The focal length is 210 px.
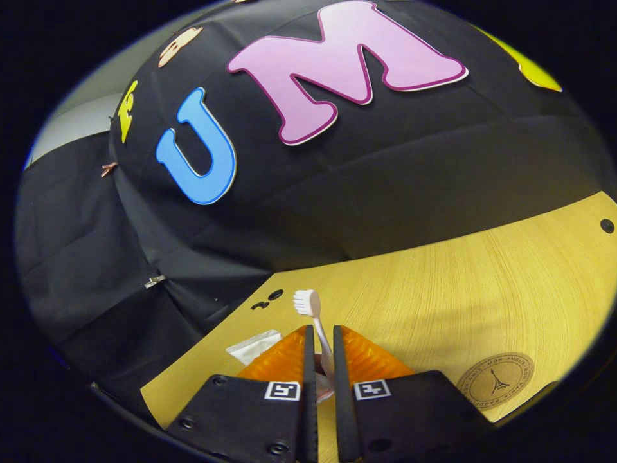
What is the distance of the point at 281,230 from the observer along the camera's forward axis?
512 mm

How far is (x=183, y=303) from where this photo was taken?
81.7cm

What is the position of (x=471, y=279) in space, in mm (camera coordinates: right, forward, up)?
(247, 234, -80)

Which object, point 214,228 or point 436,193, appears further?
point 214,228

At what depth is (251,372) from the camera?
7.4cm

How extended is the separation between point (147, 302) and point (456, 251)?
3.786 feet

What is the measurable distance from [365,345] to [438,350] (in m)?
0.16

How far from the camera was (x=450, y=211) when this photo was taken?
0.31 m

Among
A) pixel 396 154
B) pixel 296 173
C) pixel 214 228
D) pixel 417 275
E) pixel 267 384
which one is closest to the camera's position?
pixel 267 384

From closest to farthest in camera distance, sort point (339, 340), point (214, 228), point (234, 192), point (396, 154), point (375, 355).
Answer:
point (375, 355)
point (339, 340)
point (396, 154)
point (234, 192)
point (214, 228)

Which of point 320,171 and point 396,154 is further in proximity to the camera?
point 320,171

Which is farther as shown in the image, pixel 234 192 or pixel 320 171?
pixel 234 192

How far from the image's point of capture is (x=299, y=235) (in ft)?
1.64

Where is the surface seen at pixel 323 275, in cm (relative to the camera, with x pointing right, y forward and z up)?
(3.9, 51.8, -12.8)

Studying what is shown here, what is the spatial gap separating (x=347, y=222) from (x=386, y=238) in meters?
0.09

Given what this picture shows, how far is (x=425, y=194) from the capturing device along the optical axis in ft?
1.03

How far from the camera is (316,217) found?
1.454 feet

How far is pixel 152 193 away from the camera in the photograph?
626 millimetres

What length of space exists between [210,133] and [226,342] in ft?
1.87

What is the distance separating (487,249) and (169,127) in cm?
80.7

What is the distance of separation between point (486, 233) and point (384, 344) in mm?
302

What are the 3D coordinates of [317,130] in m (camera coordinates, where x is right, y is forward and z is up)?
(0.014, 0.315, 0.195)

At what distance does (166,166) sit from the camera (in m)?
0.51
